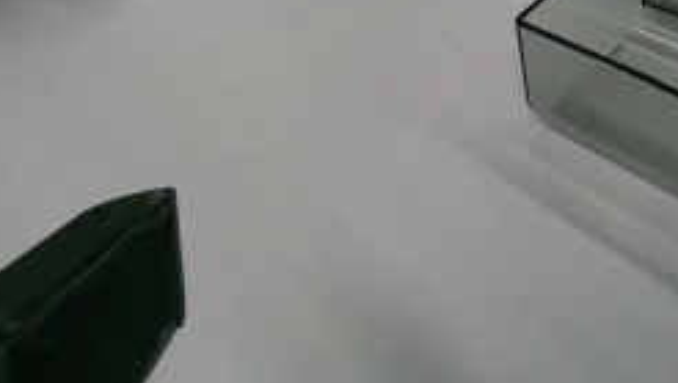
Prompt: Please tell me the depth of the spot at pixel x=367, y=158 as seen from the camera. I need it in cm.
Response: About 20.0 centimetres

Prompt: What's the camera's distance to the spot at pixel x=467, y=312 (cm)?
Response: About 15.9 centimetres

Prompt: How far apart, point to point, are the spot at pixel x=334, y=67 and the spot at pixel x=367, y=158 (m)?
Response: About 0.049 metres

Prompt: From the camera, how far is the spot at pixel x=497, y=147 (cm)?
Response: About 18.4 centimetres

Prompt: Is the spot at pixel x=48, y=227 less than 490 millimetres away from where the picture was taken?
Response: Yes

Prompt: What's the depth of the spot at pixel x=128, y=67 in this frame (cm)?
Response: About 27.5 centimetres

